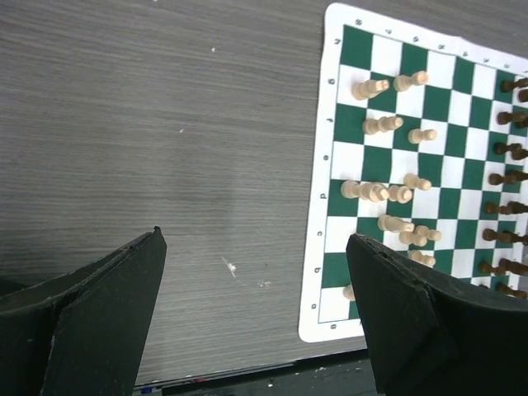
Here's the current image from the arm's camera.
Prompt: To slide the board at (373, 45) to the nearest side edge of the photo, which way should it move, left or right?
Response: right

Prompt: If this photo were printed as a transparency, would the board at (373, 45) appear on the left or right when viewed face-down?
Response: left

